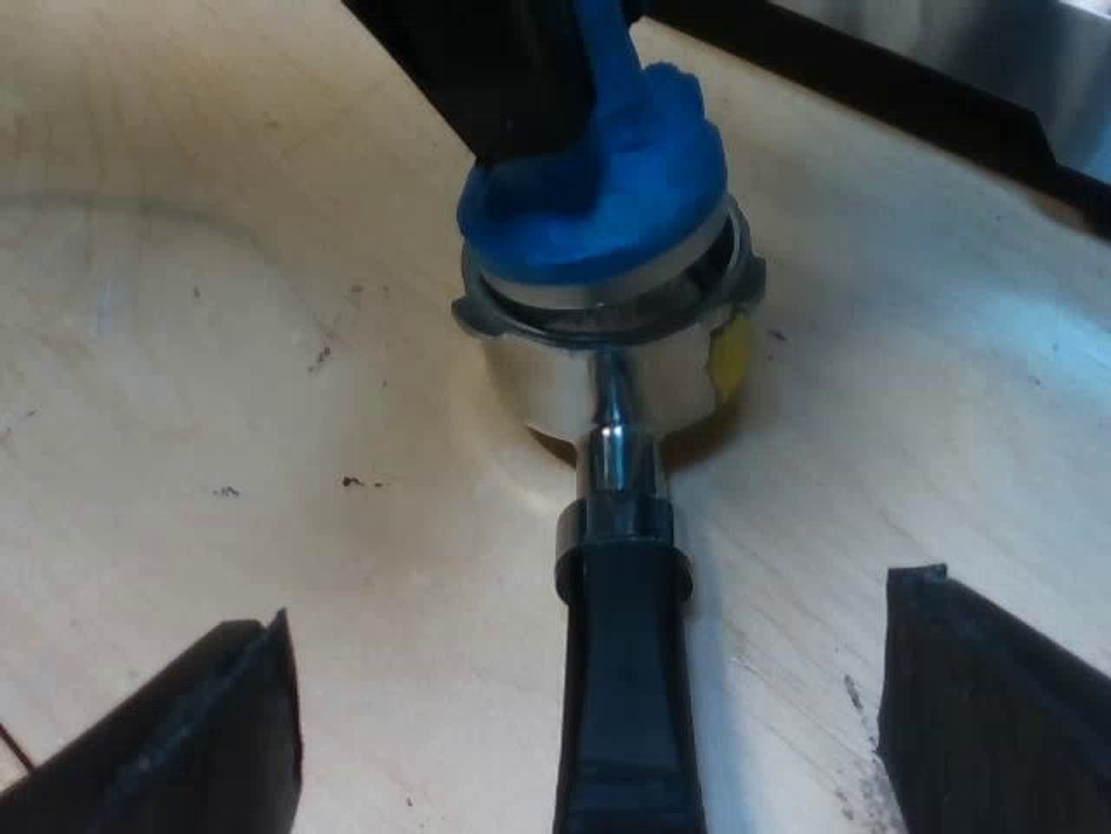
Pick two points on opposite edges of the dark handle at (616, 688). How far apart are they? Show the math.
Real size ≈ 2.1 cm
Endpoints: (566, 688), (688, 688)
Size in the image = 688 - 566 = 122 px
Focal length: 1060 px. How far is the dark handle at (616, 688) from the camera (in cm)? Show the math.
Depth = focal length * real size / size in the image = 1060 * 2.1 / 122 = 18.2 cm
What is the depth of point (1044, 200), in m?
0.272
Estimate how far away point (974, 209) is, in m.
0.273
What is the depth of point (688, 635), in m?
0.208
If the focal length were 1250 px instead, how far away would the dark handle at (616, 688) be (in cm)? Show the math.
Depth = focal length * real size / size in the image = 1250 * 2.1 / 122 = 21.5 cm
